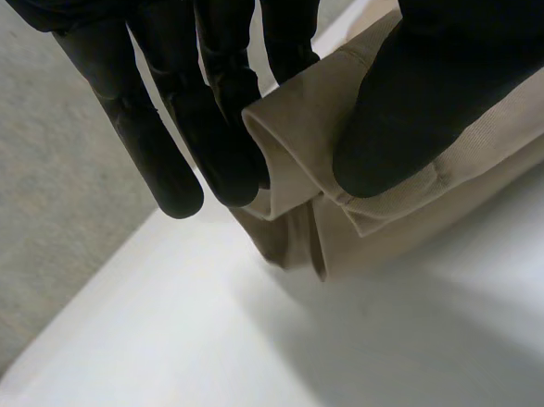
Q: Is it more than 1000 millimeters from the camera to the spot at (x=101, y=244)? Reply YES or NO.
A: NO
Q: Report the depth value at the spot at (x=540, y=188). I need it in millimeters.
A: 163
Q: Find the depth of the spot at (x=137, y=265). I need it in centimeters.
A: 47.9
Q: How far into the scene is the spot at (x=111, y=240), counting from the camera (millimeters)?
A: 616
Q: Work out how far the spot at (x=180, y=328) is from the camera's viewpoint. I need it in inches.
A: 11.4
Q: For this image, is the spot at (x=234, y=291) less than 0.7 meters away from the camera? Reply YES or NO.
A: YES
